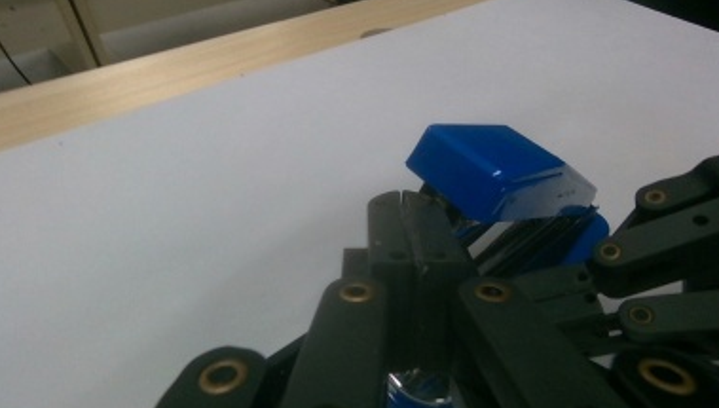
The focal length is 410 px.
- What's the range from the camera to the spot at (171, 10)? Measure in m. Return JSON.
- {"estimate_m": 1.255}
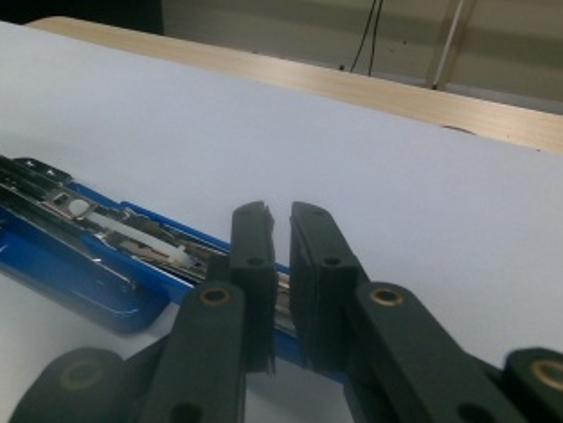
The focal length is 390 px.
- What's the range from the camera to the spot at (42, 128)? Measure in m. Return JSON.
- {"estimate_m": 0.259}
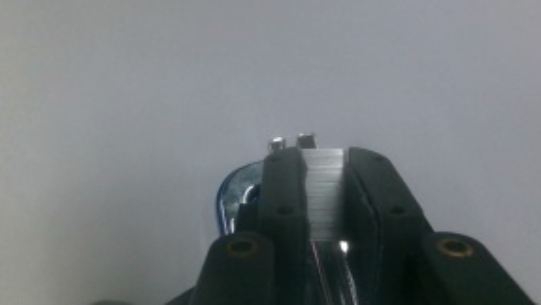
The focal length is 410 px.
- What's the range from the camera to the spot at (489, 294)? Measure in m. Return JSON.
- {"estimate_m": 0.058}
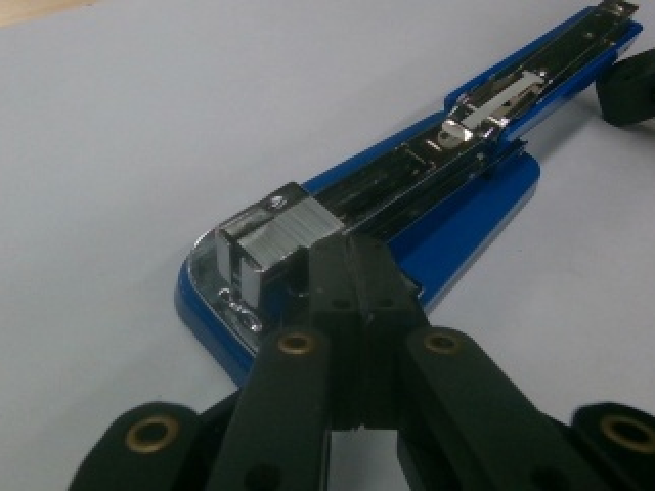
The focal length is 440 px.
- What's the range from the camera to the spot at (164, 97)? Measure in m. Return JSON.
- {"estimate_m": 0.183}
